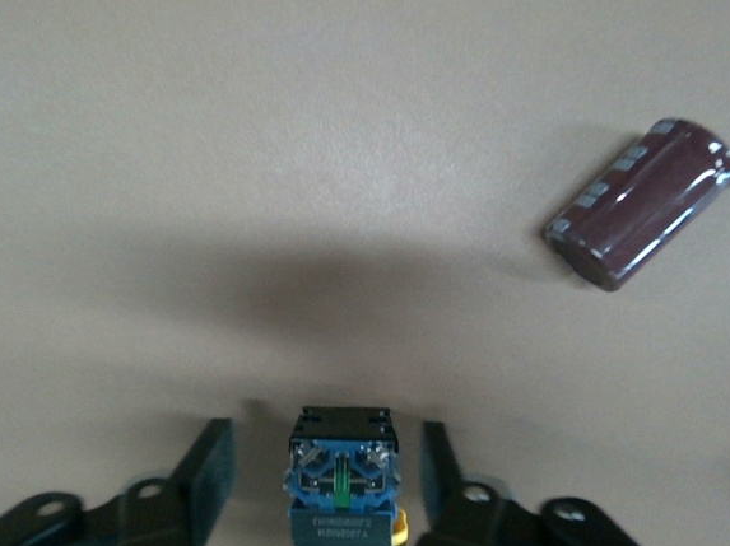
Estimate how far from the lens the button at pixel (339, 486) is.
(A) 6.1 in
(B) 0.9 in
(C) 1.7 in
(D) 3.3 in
A
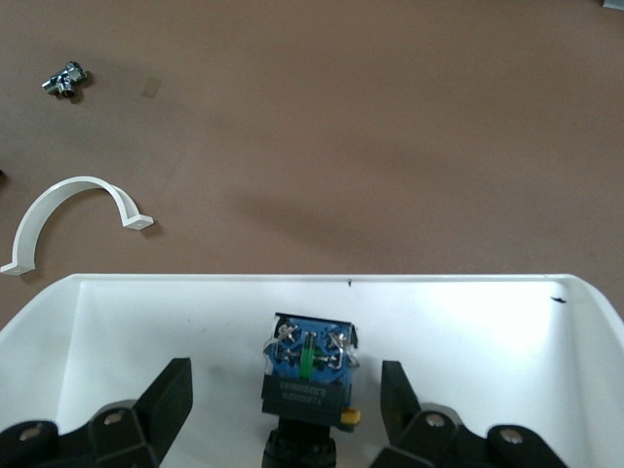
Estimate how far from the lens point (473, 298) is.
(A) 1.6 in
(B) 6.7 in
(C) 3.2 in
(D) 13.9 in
B
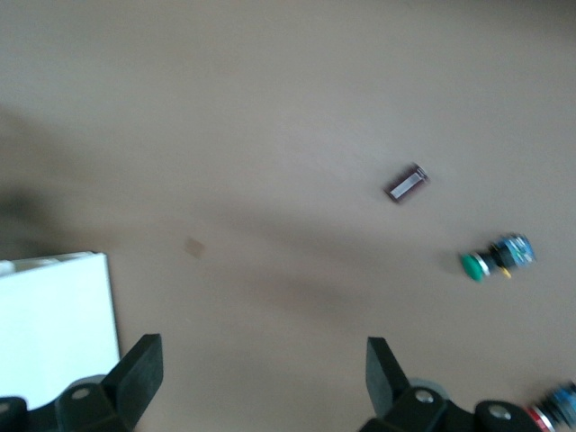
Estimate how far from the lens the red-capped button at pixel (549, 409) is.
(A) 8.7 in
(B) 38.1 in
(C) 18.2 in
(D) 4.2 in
C
